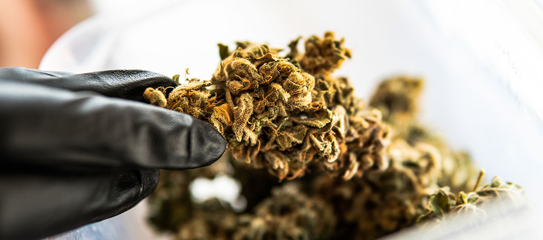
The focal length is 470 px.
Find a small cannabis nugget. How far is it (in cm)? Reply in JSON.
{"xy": [285, 111], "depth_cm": 13.8}
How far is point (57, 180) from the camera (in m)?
0.12
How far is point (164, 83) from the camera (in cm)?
14.0
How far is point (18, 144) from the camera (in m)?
0.11
